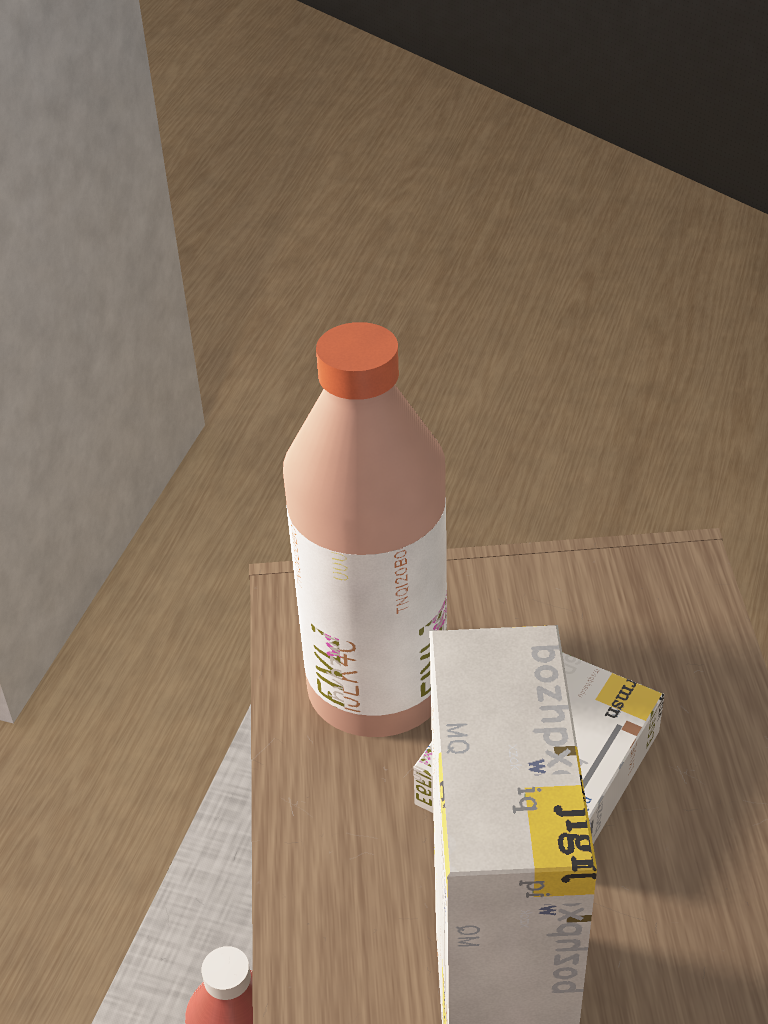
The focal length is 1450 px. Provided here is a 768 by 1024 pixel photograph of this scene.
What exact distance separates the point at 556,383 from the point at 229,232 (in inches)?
39.61

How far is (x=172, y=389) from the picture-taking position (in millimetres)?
2880

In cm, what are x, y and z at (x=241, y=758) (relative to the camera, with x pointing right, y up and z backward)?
(-12.6, -21.8, -127.9)

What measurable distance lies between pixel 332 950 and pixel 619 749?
140 mm

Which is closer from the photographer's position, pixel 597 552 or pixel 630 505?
pixel 597 552

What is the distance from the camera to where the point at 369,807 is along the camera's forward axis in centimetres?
60.7

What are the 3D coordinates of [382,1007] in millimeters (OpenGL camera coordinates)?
(-1, -185, -540)

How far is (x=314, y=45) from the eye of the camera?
440.5 cm

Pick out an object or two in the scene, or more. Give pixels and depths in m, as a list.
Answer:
- box (508, 829): 0.390 m

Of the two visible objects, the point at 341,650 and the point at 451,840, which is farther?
the point at 341,650

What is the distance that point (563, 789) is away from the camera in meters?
0.40

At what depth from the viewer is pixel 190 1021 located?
0.94 meters

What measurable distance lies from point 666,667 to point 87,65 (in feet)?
6.36

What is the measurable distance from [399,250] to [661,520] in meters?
1.11

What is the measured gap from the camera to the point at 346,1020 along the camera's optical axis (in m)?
0.54

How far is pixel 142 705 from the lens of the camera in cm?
252.3

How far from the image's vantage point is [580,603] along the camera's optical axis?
0.69 meters

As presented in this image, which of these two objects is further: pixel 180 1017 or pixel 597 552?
pixel 180 1017
